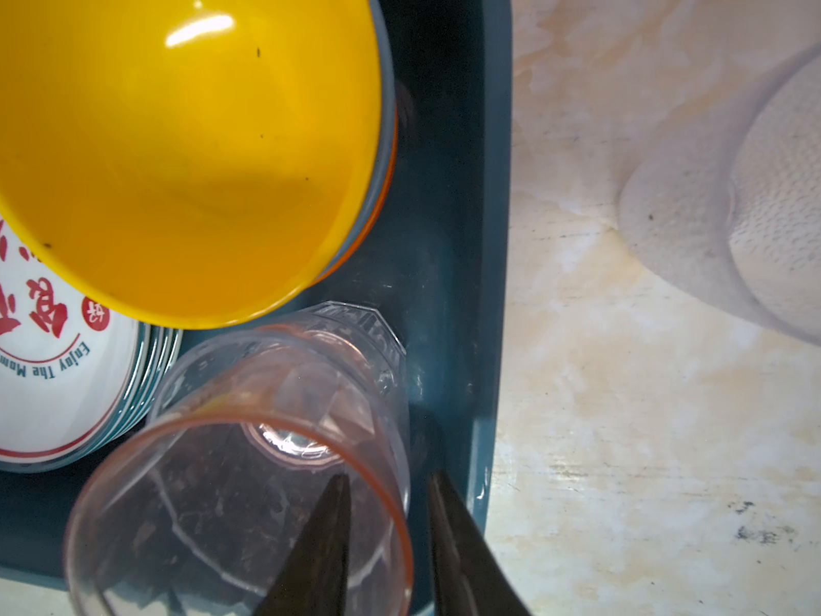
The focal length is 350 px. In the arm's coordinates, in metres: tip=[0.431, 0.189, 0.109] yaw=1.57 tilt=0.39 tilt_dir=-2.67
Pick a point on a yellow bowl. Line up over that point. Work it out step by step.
Yellow bowl: at (167, 131)
Going straight down, the gripper lands at: (416, 373)
Offset right in the image ≈ -0.082 m
Offset up in the image ≈ 0.099 m
Image right, in the arm's axes = (cos(yaw), sin(yaw)) = (cos(1.57), sin(1.57)) = (0.001, 1.000)
Image up, in the arm's axes = (-sin(yaw), cos(yaw)) = (-1.000, 0.001)
Move = offset right * image right + offset up * image up = -0.082 * (0.001, 1.000) + 0.099 * (-1.000, 0.001) = (-0.099, -0.082) m
New position = tip + move = (0.431, 0.189) + (-0.099, -0.082) = (0.332, 0.107) m
Distance to move = sqrt((-0.099)^2 + (-0.082)^2) = 0.129 m
Lined up before the move (within 0.02 m)? 0.129 >= 0.02, so no
